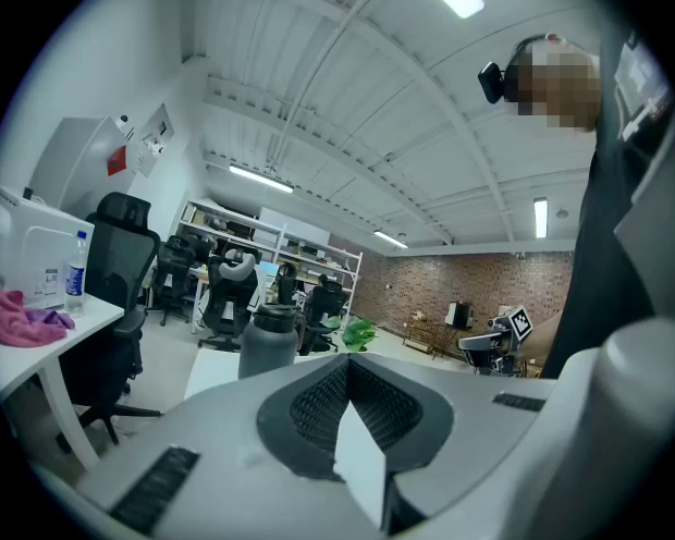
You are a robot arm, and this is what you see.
**Depth to the surface at (252, 161), please. Use m. A rough figure will do. Format: JSON**
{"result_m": 2.6}

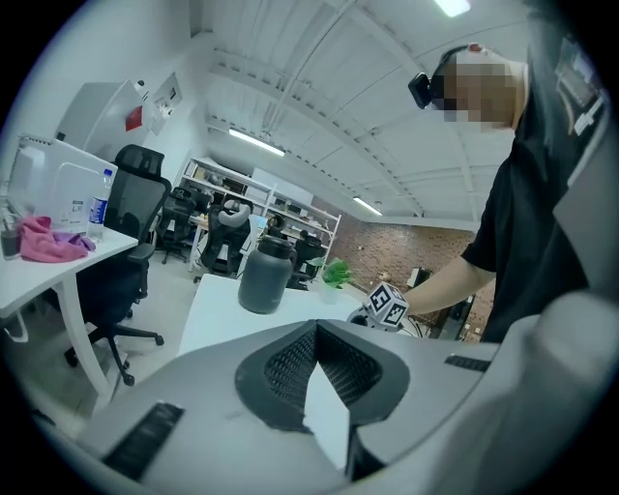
**Depth to the surface at (365, 208), please. Use m. A rough figure will do. Format: JSON**
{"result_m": 4.9}

